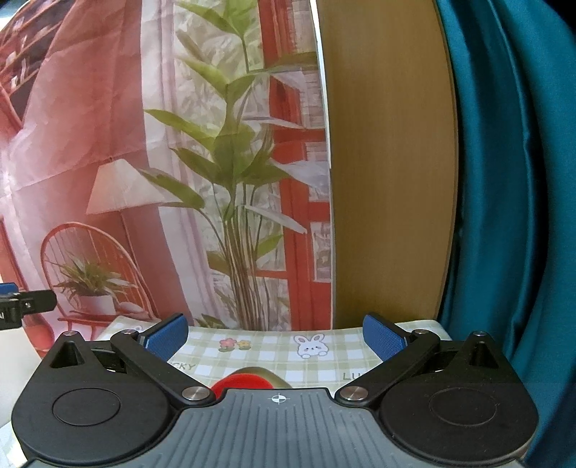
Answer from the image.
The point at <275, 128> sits 0.51 m from the camera.
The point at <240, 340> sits 0.65 m from the camera.
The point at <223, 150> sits 0.54 m from the camera.
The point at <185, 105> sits 0.49 m from the camera.
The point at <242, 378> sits 0.43 m from the camera.
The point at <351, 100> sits 0.51 m from the camera.
